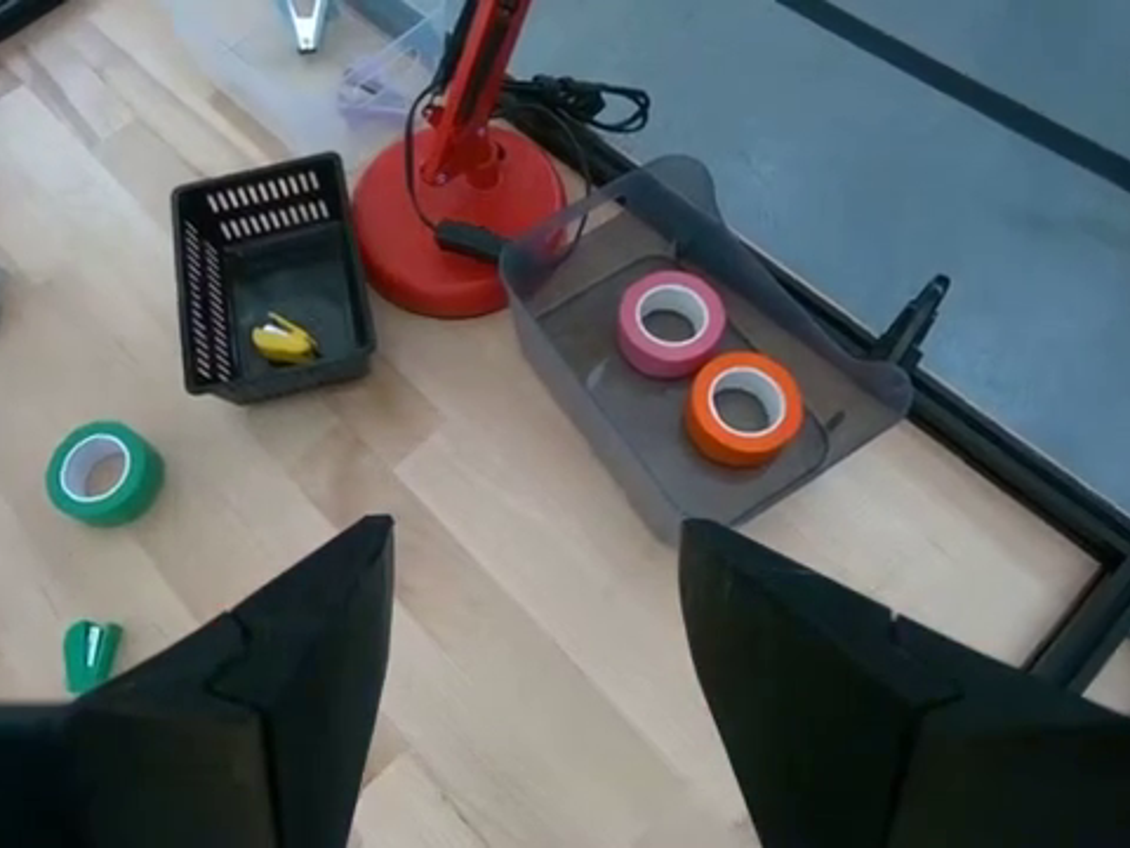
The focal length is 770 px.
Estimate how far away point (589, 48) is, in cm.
175.7
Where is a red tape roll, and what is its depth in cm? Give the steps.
Pixel: (676, 293)
Edges: (620, 325), (726, 325)
Span in pixels = 726 − 620 = 106 px
Physical span ≈ 6.2 cm
Distance = focal length × physical span ÷ span in pixels = 770 × 6.2 ÷ 106 = 45.0 cm
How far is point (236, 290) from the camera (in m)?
0.527
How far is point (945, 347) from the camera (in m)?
1.391
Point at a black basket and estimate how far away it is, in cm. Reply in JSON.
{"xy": [264, 234], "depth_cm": 53.6}
